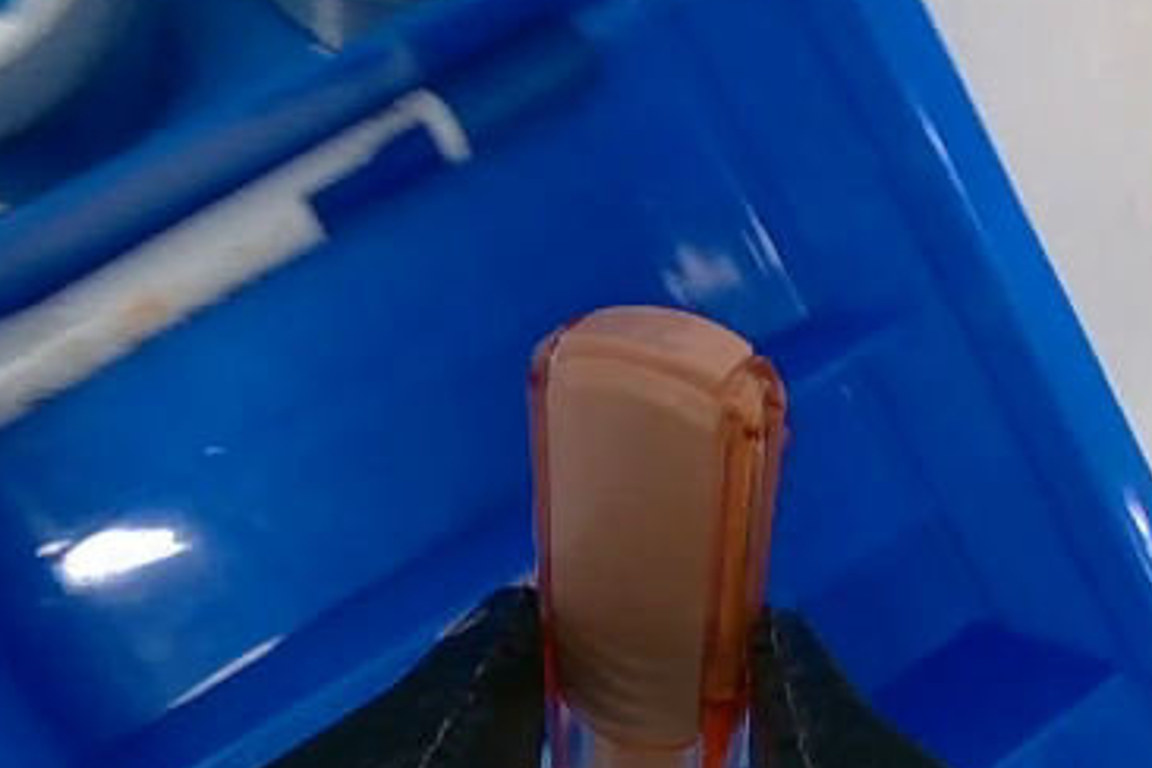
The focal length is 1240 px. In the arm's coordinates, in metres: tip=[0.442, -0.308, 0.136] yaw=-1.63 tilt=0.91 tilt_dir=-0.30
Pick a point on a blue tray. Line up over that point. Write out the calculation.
Blue tray: at (775, 165)
Spot straight below the gripper: (645, 631)
Gap right in the picture ≈ 0.051 m
Gap up in the picture ≈ 0.083 m
Picture right, in the arm's axes = (cos(yaw), sin(yaw)) = (cos(-1.63), sin(-1.63)) = (-0.059, -0.998)
Picture up, in the arm's axes = (-sin(yaw), cos(yaw)) = (0.998, -0.059)
Move = gap right * picture right + gap up * picture up = 0.051 * (-0.059, -0.998) + 0.083 * (0.998, -0.059) = (0.080, -0.056) m
Goal = tip + move = (0.442, -0.308) + (0.080, -0.056) = (0.522, -0.364) m
Length of the move = sqrt(0.080^2 + (-0.056)^2) = 0.098 m
Lined up before the move (within 0.02 m)? 0.098 >= 0.02, so no
